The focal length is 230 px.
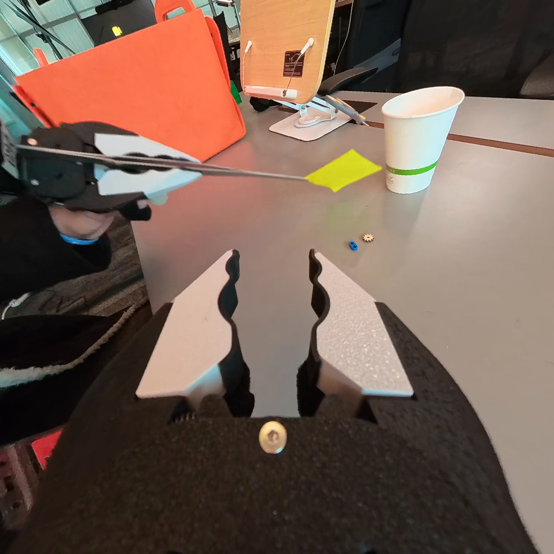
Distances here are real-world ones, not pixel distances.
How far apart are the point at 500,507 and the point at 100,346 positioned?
42.7 cm

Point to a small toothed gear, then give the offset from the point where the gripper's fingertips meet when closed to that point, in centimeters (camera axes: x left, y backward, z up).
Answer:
(368, 238), offset (-12.5, -16.4, 3.8)

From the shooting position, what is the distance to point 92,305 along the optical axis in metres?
1.530

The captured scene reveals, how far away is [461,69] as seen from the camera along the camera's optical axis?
71.3cm

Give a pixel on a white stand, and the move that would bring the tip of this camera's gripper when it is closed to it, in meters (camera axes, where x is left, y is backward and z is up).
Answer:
(306, 131), offset (-0.078, -0.460, 0.369)

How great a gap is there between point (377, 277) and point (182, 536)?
0.276m

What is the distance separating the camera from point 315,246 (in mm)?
337

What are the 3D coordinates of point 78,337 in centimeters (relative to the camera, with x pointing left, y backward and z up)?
(29.7, -34.7, -9.1)

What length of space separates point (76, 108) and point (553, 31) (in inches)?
43.27

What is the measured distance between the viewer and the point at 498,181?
0.321 m

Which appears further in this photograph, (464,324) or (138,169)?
(138,169)

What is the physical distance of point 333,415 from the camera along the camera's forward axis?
5.6cm

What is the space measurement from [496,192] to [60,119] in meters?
0.756

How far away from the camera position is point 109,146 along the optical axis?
0.779ft

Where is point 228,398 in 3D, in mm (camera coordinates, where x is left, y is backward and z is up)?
(47, -224, -117)

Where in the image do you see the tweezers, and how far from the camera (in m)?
[239, 173], 0.299 m

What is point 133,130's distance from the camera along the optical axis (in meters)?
0.529

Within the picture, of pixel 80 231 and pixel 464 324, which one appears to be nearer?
pixel 464 324

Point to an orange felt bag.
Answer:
[135,89]

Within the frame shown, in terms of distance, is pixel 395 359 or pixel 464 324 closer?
pixel 395 359

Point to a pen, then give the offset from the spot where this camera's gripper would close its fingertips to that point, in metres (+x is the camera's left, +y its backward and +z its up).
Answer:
(344, 109), offset (-0.164, -0.405, 0.387)

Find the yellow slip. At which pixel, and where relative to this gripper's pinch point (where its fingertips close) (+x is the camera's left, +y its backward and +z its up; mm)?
[344,170], offset (-87, -141, 120)

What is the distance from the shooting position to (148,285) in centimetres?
38.1
